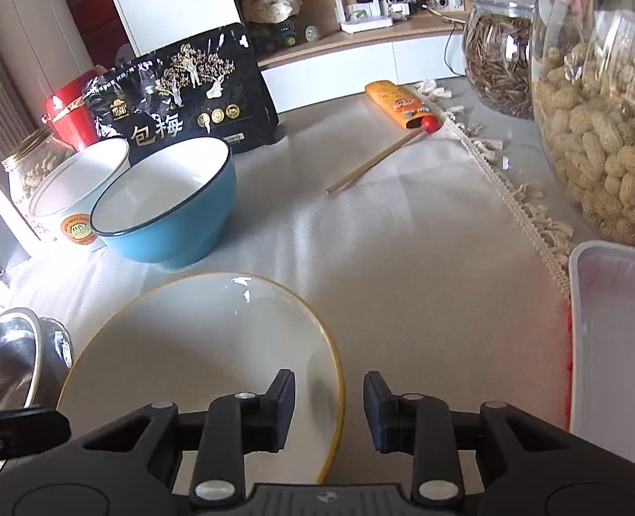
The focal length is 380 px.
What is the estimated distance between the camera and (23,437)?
0.10m

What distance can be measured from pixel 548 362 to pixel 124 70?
522mm

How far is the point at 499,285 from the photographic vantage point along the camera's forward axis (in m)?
0.23

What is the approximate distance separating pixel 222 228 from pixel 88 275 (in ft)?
0.58

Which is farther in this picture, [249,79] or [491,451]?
[249,79]

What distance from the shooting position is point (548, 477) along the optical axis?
0.05 meters

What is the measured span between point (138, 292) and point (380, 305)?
217mm

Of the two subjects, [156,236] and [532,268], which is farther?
[156,236]

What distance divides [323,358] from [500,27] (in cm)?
41.3

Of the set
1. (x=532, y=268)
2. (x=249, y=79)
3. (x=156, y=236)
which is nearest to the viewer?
(x=532, y=268)

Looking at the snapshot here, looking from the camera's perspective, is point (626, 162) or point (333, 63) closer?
point (626, 162)

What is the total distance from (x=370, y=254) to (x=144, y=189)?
234 millimetres

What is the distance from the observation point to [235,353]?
16.7 cm

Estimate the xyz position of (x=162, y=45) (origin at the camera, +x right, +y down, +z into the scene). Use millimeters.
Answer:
(-633, -883, 1286)

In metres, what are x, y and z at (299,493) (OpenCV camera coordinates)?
(-0.003, 0.038, 0.053)

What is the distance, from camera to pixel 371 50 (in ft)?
4.71

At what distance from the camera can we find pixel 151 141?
444 mm

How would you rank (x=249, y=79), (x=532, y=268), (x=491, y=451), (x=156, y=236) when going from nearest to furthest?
(x=491, y=451) < (x=532, y=268) < (x=156, y=236) < (x=249, y=79)

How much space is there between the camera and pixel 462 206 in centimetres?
29.6

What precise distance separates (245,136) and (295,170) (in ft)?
0.33

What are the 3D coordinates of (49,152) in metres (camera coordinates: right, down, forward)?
(-0.366, -0.153, 0.409)

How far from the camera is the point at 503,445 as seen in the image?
6.3 centimetres

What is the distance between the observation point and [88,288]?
0.35 metres
